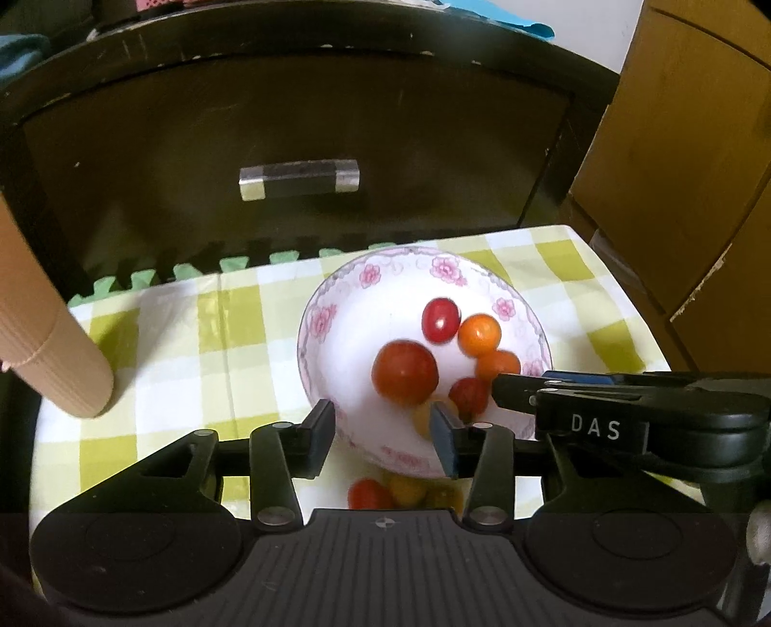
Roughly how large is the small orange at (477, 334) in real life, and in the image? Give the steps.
True size ≈ 3.3 cm
Edge pixels: (458, 342), (499, 326)
Size in the image = √((499 − 458)² + (342 − 326)²) = 44 px
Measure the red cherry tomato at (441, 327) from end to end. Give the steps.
True size ≈ 3.5 cm
Edge pixels: (441, 298), (441, 344)
Size in the image = 344 − 298 = 46 px
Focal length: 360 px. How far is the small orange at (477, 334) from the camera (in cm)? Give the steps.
Depth = focal length × true size / size in the image = 360 × 3.3 / 44 = 27.0 cm
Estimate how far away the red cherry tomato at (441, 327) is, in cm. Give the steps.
Depth = focal length × true size / size in the image = 360 × 3.5 / 46 = 27.4 cm
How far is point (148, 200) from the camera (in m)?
0.234
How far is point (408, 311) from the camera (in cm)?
29.4
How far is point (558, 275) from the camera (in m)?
0.343
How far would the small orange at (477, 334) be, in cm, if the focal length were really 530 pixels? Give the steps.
Depth = focal length × true size / size in the image = 530 × 3.3 / 44 = 39.8 cm
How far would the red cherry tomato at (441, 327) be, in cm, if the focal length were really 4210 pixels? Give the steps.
Depth = focal length × true size / size in the image = 4210 × 3.5 / 46 = 320.3 cm
